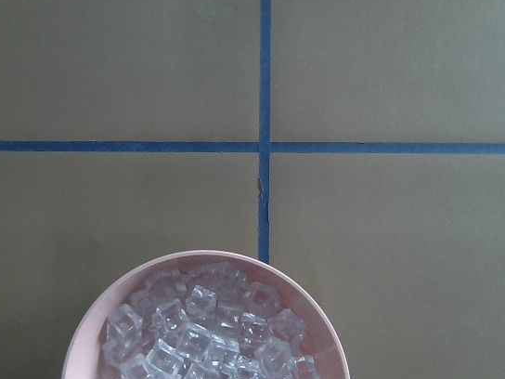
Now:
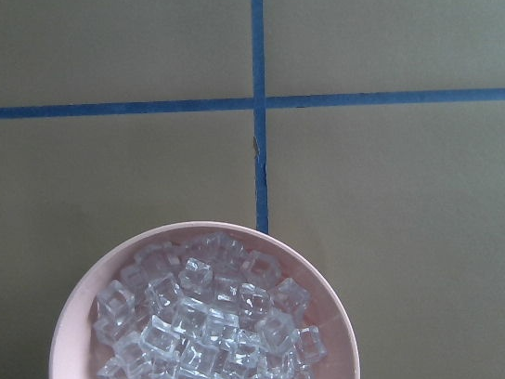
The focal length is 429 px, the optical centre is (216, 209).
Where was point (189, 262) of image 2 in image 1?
[195, 289]
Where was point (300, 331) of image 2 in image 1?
[296, 359]
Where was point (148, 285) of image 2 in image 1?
[157, 309]
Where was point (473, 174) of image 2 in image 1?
[459, 219]
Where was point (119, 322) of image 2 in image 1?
[126, 345]
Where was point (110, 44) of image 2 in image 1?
[131, 89]
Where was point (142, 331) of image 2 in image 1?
[147, 354]
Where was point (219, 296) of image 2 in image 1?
[222, 323]
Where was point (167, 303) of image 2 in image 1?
[174, 326]
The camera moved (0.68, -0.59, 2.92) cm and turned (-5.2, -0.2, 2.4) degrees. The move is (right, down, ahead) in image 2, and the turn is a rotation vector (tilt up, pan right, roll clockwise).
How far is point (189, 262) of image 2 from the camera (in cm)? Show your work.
Same point in image 1: (195, 289)
Lens distortion: small
With the camera's turn undone = (195, 289) rotated by (5.2, 0.2, -2.4) degrees = (199, 250)
Disparity in y = 250 - 262 = -12 px
Pixels from centre = 250 - 209 = 41 px
Depth = (focal length * move down - pixels from centre * move ahead) / disparity = (429 * (-0.59) - 41 * 2.92) / (-12) = (-253.11 - 119.72) / (-12) = -372.83 / (-12) = 31.1 cm
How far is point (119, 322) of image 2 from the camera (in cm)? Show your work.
Same point in image 1: (126, 345)
Lens distortion: small
With the camera's turn undone = (126, 345) rotated by (5.2, 0.2, -2.4) degrees = (135, 307)
Disparity in x = 135 - 119 = 16 px
Pixels from centre = 135 - 216 = -81 px
Depth = (focal length * move right - pixels from centre * move ahead) / disparity = (429 * 0.68 - (-81) * 2.92) / 16 = (291.72 - (-236.52)) / 16 = 528.24 / 16 = 33.0 cm
